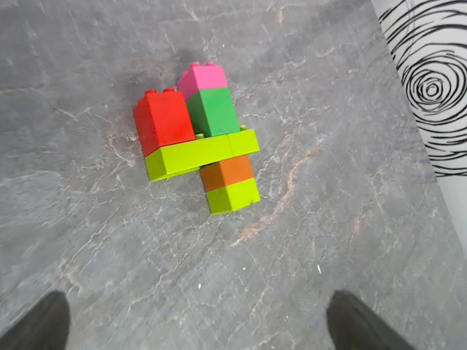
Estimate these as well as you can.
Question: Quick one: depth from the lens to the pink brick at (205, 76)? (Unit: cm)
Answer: Approx. 26.0 cm

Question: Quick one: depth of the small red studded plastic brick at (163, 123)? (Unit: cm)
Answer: Approx. 22.7 cm

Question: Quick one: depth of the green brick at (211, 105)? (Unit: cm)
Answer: Approx. 25.6 cm

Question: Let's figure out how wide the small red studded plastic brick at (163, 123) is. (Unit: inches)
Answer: Approx. 1.7 in

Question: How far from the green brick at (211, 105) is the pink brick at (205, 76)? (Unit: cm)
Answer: Approx. 2.4 cm

